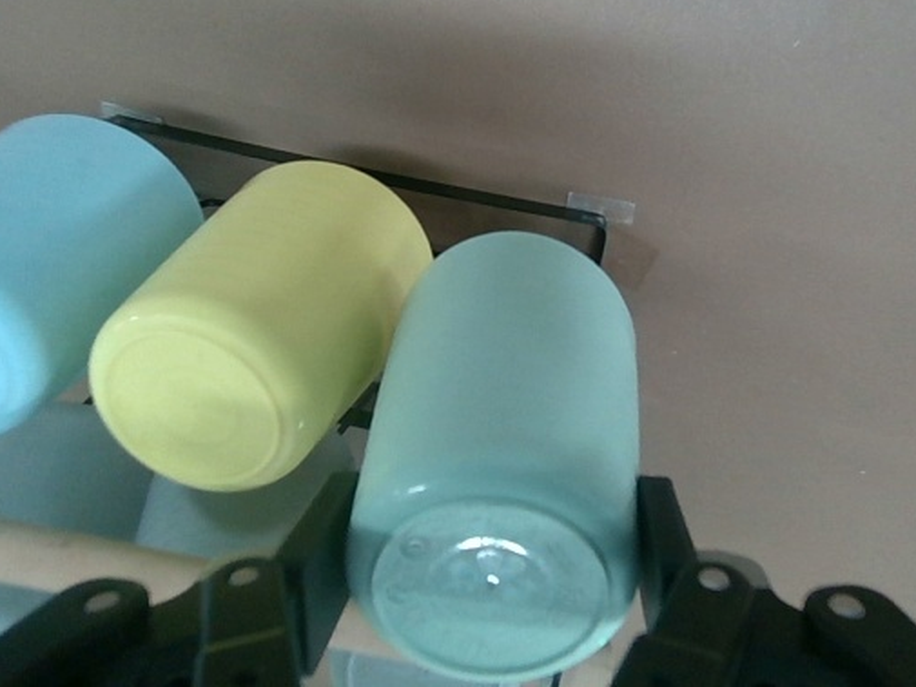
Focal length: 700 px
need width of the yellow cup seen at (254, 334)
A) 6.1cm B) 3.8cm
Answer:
A
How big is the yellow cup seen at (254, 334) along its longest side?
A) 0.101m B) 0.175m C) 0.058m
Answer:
A
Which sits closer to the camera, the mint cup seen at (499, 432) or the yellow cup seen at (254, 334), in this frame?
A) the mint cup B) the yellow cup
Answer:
A
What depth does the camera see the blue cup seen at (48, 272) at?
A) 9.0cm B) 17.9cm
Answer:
B
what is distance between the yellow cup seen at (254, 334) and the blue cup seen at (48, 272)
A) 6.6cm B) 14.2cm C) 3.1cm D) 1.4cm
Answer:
A
